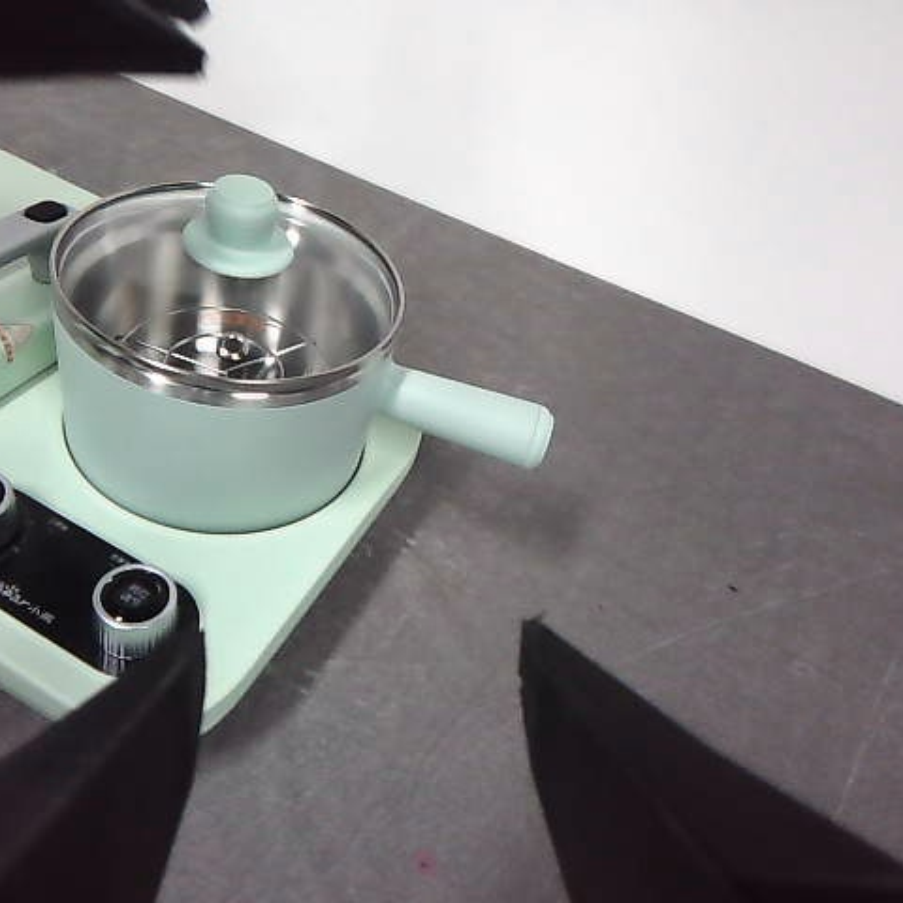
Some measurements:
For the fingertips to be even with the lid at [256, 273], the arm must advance 25.9 cm.
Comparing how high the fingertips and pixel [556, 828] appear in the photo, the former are higher.
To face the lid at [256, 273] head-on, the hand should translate 4.5 cm left and 1.1 cm up.
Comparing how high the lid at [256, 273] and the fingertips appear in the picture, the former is higher.
